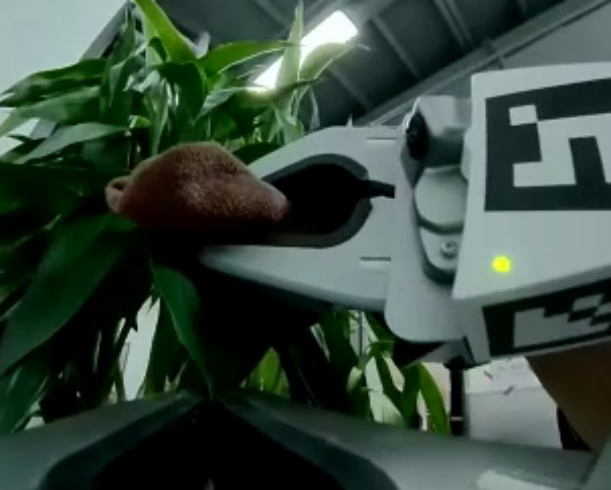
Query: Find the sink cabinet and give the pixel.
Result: can't see any sink cabinet
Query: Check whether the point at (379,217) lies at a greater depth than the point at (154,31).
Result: nope
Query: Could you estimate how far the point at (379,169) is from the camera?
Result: 14.7 cm
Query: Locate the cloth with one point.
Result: (195,189)
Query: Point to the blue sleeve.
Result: not in the image
